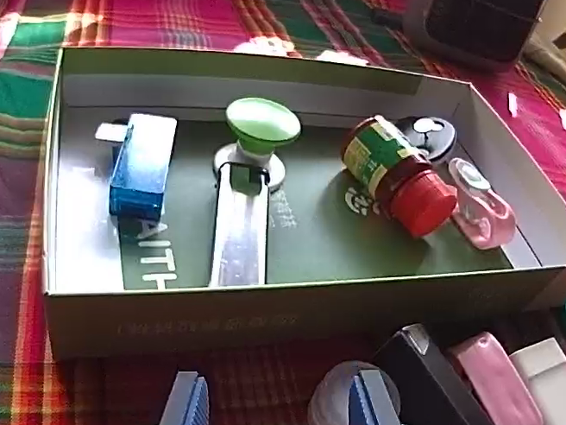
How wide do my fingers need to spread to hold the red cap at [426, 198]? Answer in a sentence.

The true width of the red cap at [426, 198] is 0.027 metres.

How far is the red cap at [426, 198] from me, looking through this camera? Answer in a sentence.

The z-distance from the camera to the red cap at [426, 198] is 0.230 metres.

